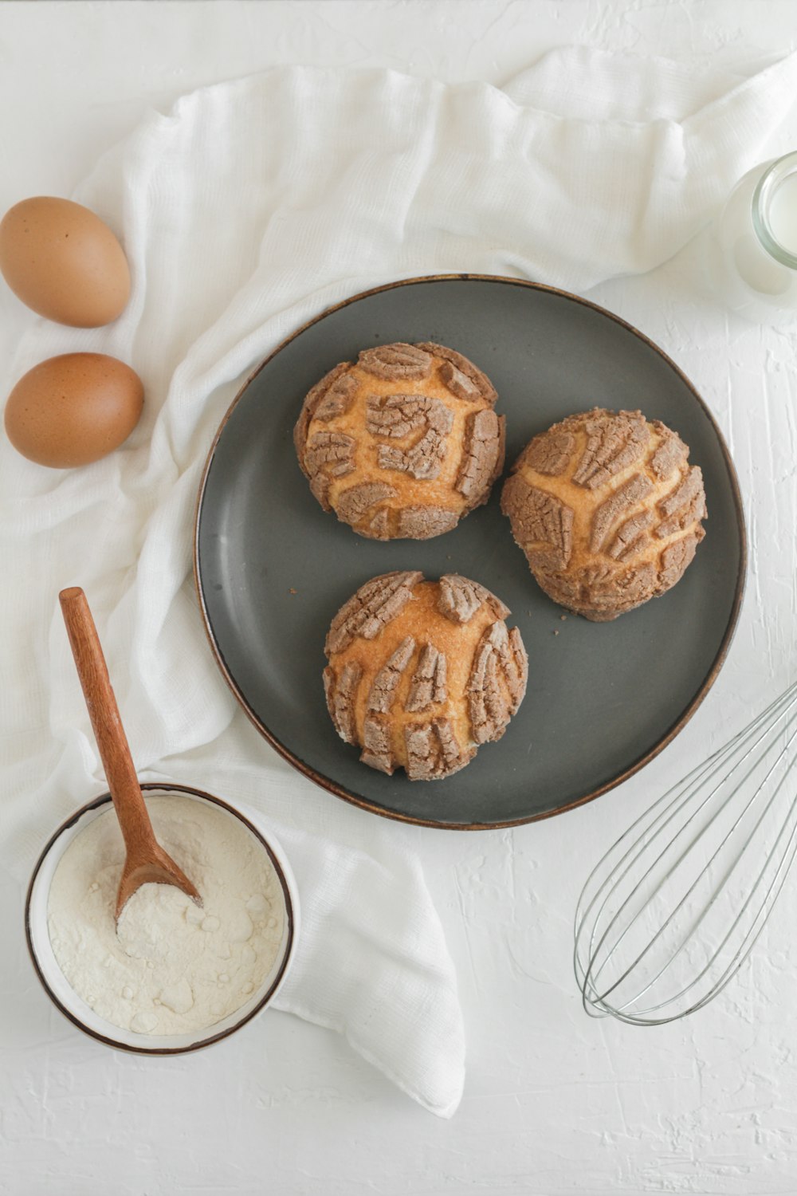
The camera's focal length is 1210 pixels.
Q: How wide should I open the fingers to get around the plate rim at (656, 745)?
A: around 0.241 m
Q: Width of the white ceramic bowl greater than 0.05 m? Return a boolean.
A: true
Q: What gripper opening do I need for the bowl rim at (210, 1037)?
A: around 0.112 m
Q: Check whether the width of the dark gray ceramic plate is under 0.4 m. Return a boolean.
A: true
